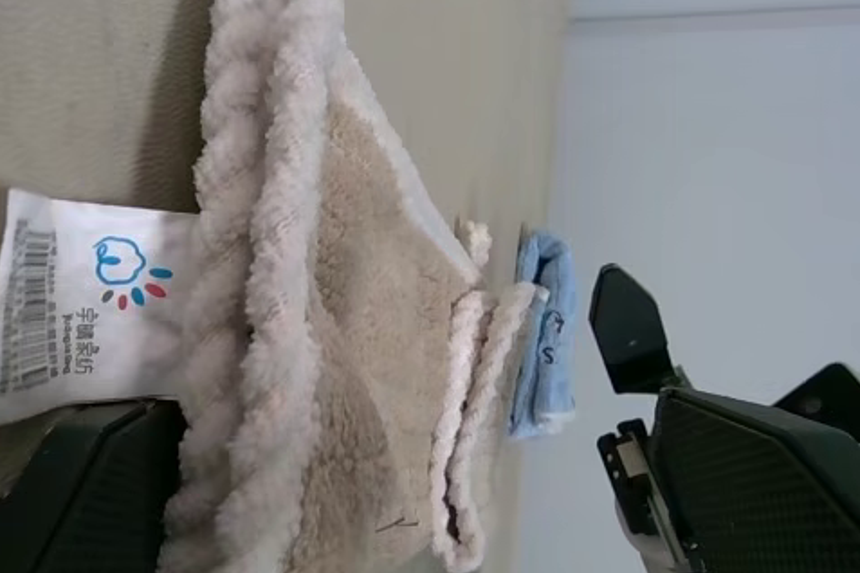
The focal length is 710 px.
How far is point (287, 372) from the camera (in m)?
0.081
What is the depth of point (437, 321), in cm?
20.7
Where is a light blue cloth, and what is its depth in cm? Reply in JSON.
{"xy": [543, 402], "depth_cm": 51.2}
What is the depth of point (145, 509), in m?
0.080
